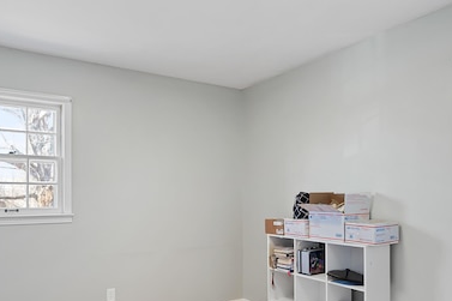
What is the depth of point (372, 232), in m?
2.54
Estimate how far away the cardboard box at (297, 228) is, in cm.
303.9
